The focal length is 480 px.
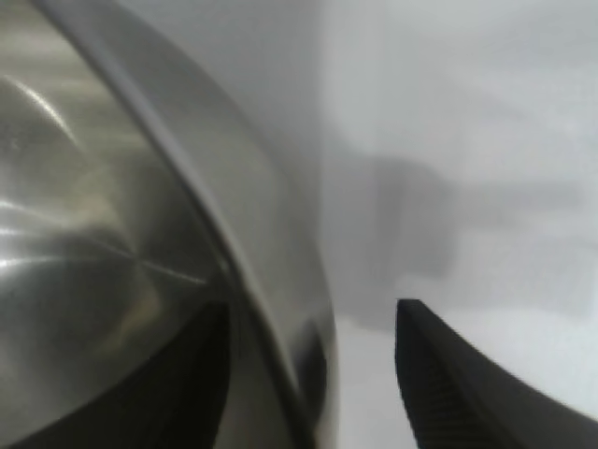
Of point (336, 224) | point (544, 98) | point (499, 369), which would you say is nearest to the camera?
point (499, 369)

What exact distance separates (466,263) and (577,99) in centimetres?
5.5

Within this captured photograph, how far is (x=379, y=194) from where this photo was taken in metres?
0.151

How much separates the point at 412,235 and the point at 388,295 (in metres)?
0.022

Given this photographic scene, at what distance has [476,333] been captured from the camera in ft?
0.497

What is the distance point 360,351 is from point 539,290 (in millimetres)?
60

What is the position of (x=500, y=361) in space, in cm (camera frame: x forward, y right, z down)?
(15.1, 6.2, 4.6)

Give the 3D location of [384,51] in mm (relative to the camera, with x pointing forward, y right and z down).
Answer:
(142, 24, -48)

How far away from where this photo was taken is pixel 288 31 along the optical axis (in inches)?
5.88

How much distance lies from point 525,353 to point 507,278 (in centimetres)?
2.4

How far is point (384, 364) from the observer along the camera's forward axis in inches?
6.40

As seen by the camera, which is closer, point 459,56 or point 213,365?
point 213,365

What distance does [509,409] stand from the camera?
0.072 metres

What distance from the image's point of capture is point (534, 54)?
131 millimetres

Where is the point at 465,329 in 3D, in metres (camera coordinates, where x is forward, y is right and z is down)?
(0.152, 0.052, 0.037)

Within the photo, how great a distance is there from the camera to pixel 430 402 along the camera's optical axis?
0.095 m

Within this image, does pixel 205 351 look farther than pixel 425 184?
No

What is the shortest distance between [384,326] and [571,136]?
80 millimetres

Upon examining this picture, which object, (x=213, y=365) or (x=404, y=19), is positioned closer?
(x=213, y=365)

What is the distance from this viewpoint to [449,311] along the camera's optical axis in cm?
15.2

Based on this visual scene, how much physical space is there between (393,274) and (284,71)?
0.074 metres

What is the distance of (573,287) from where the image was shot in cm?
14.0

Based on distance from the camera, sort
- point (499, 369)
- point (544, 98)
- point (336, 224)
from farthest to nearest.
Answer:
1. point (336, 224)
2. point (544, 98)
3. point (499, 369)
